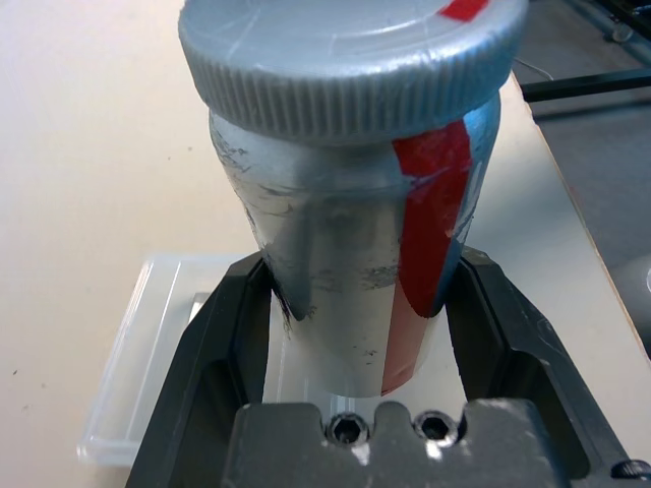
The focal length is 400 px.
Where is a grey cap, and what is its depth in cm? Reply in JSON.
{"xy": [321, 71], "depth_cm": 5.5}
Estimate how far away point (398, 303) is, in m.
0.100
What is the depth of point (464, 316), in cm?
10.8
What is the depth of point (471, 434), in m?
0.063
